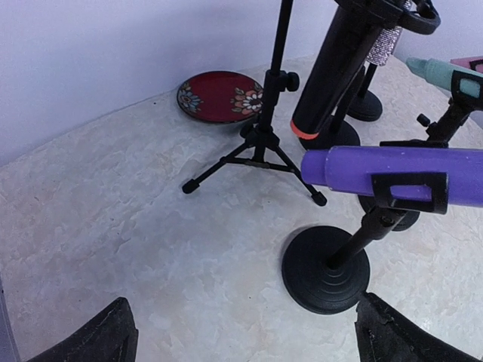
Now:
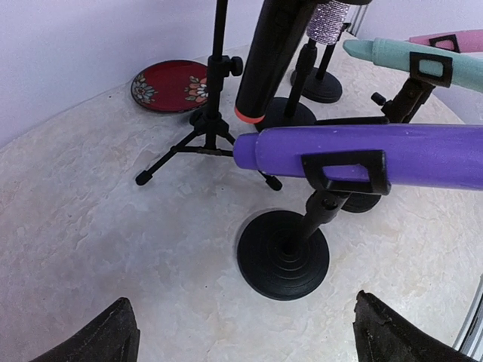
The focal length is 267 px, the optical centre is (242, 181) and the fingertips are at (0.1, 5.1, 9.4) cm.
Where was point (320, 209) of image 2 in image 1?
[376, 226]
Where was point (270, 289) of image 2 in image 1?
[313, 302]
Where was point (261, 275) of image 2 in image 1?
[305, 288]
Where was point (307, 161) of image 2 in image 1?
[377, 180]
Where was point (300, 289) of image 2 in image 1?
[342, 303]
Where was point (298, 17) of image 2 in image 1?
[364, 40]
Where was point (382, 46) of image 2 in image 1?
[432, 65]
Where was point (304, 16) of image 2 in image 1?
[370, 39]
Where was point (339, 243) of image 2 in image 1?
[378, 260]
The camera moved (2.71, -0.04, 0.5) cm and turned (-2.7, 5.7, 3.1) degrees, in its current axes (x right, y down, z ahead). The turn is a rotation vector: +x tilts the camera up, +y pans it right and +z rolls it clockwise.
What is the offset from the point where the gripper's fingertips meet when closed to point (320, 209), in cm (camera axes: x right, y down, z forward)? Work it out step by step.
Match in image 1: (376, 226)
Lens distortion: too large to triangulate
Depth by eye ~ 18.1 cm
Right of the camera ~ 5.5 cm
Down from the camera ~ 2.0 cm
From the fingertips = (right, down, depth) - fingertips = (5.5, 2.0, 18.1) - (0.1, 5.1, 9.4) = (5.4, -3.1, 8.7) cm
Would the fingertips close on that exact spot? no
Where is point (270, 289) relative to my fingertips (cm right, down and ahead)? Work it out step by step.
Match in image 1: (313, 302)
Lens distortion: too large to triangulate
Depth by eye ~ 27.9 cm
Right of the camera ~ 3.1 cm
Down from the camera ~ 12.0 cm
From the fingertips = (right, down, depth) - fingertips = (3.1, 12.0, 27.9) - (0.1, 5.1, 9.4) = (3.0, 6.9, 18.5) cm
Would the fingertips close on that exact spot? no
